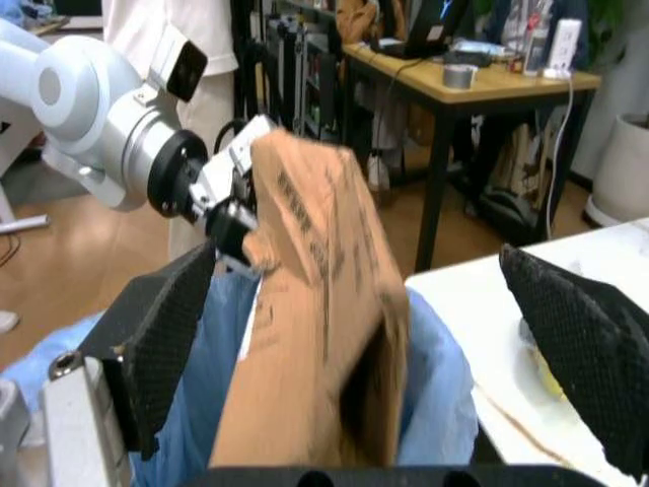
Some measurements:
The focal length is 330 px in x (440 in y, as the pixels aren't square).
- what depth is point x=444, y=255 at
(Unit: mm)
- about 1845 millimeters
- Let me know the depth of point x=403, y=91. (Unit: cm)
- about 141.0 centimeters
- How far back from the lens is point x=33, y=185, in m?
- about 2.269 meters
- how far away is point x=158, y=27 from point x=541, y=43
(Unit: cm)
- about 139.0 centimeters
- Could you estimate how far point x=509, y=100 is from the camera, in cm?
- about 124.5 centimeters
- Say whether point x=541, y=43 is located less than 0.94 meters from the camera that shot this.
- nope
